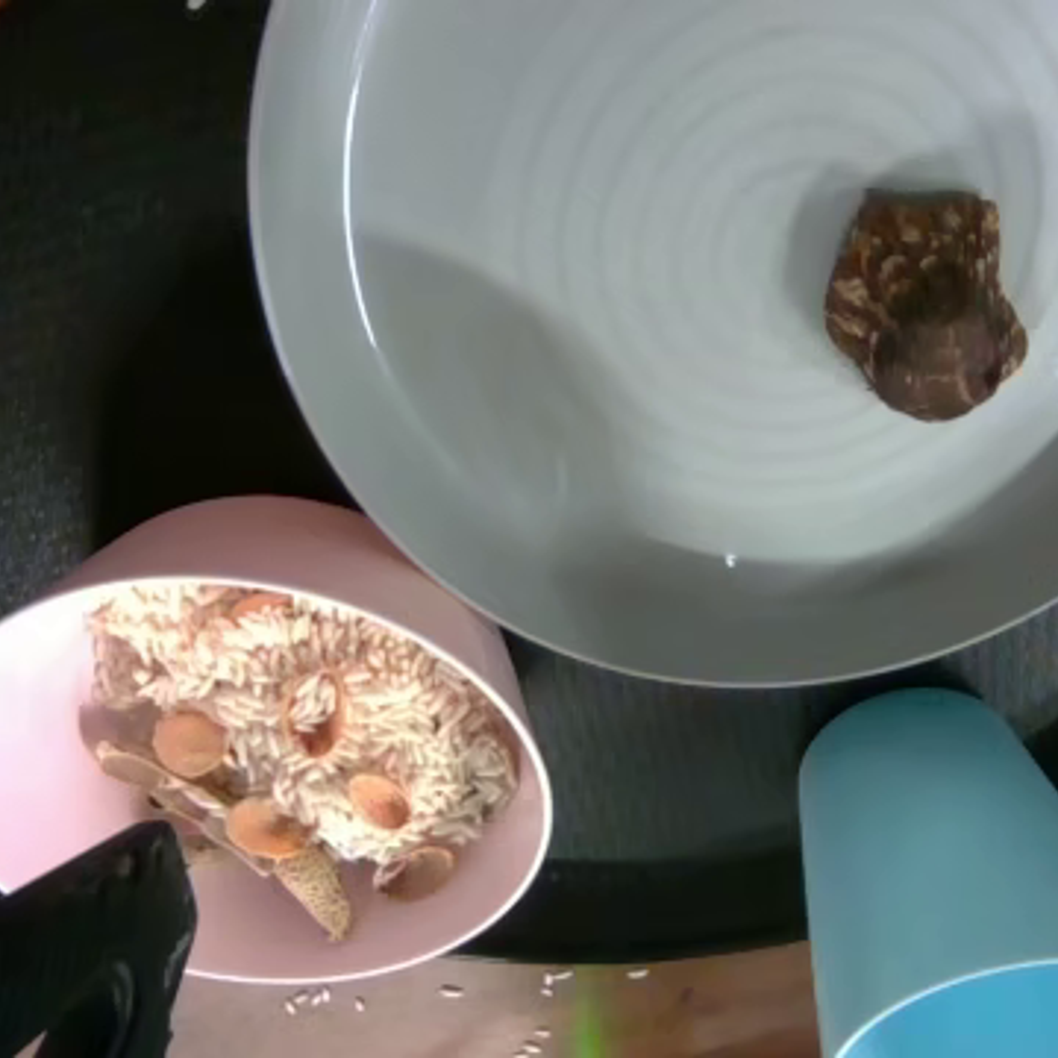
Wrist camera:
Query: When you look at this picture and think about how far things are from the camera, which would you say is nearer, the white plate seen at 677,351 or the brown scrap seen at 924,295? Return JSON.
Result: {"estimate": "brown scrap"}
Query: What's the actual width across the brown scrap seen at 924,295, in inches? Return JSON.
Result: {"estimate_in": 1.2}
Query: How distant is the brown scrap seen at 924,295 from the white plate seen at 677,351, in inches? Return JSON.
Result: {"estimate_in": 1.9}
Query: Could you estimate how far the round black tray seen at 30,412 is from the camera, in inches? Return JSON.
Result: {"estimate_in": 7.3}
